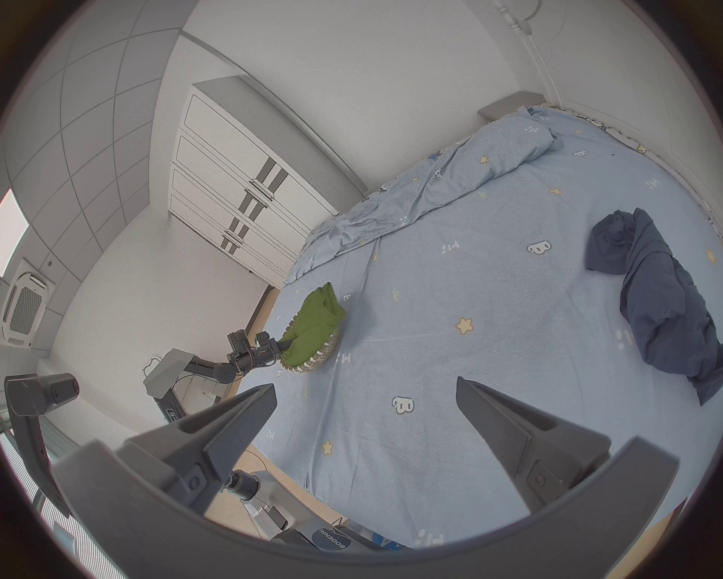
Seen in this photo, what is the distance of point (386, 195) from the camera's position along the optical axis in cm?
88.8

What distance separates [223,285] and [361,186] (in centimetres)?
293.0

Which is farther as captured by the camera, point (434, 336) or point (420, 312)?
point (420, 312)

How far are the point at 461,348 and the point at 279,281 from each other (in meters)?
2.446

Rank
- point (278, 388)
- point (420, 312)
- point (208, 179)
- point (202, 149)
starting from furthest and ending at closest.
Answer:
point (208, 179), point (202, 149), point (278, 388), point (420, 312)

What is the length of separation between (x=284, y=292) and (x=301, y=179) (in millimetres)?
809

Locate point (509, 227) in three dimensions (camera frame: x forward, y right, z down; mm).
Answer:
(399, 367, -155)

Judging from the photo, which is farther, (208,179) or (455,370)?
(208,179)

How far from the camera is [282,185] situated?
1.293 metres

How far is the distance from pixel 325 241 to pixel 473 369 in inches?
37.37

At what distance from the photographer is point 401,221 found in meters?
0.734

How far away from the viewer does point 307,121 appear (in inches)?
50.19

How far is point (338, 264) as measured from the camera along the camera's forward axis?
3.123 feet

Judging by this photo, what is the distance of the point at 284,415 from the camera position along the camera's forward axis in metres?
0.569

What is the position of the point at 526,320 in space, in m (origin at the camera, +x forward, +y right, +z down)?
(0.279, 0.293, 0.053)

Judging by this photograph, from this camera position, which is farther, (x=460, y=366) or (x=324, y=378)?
(x=324, y=378)

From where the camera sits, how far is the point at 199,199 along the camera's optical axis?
1483mm

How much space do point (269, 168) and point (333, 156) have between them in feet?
1.941

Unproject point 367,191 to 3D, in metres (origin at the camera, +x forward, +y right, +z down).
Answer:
(1.711, 0.061, -0.921)

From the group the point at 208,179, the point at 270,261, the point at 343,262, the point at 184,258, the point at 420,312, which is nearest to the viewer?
the point at 420,312

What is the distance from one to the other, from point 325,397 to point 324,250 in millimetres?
766

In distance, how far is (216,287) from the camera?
2935mm

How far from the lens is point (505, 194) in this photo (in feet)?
1.497
